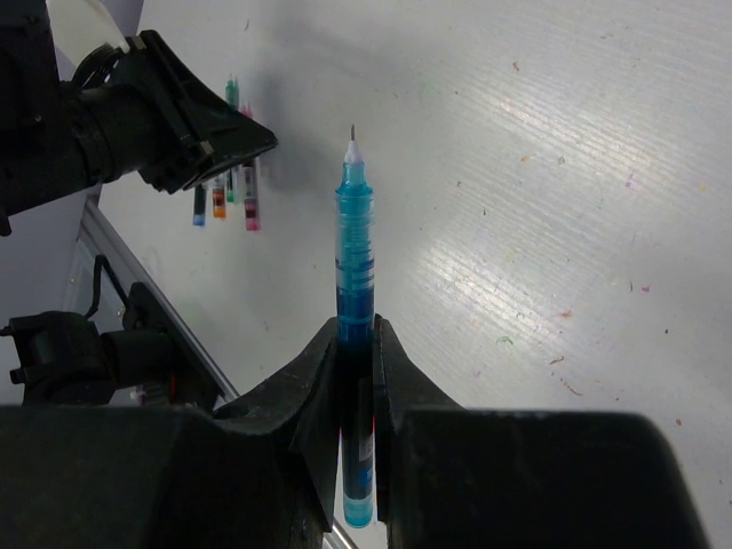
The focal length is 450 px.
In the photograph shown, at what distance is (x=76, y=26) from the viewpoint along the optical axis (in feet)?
0.957

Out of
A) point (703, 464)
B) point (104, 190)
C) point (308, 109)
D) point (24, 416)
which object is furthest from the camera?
point (104, 190)

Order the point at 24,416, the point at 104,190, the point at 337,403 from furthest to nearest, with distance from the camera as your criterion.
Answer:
the point at 104,190, the point at 337,403, the point at 24,416

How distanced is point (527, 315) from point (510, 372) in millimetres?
37

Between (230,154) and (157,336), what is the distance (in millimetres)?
258

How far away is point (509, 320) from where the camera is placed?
27.3 cm

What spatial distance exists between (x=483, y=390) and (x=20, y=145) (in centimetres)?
30.2

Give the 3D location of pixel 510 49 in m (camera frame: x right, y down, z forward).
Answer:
(0.082, -0.134, 0.268)

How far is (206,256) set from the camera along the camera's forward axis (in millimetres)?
471

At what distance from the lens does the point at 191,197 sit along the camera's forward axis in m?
0.486

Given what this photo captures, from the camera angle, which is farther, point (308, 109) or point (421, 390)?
point (308, 109)

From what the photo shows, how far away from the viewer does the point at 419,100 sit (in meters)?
0.308

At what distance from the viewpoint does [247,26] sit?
0.419m

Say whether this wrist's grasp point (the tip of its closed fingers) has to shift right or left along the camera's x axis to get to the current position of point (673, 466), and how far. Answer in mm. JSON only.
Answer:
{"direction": "right", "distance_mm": 27}

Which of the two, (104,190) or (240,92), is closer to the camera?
(240,92)

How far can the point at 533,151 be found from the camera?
0.858 feet

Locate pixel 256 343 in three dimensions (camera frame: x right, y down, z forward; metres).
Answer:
(-0.112, 0.068, 0.425)

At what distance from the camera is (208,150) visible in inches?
12.21

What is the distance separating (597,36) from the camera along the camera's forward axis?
0.783 feet

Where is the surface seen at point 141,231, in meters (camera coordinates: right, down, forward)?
(-0.292, -0.051, 0.558)

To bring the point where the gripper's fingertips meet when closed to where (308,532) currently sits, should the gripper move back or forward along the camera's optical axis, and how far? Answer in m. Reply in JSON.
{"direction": "back", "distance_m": 0.067}

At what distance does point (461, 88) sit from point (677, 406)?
21.9cm

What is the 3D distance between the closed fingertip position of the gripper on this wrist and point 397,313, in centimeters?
17.7

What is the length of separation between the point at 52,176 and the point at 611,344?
329 millimetres

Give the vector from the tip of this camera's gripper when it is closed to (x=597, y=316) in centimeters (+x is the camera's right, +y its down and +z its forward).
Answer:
(12.6, 0.6, 9.4)
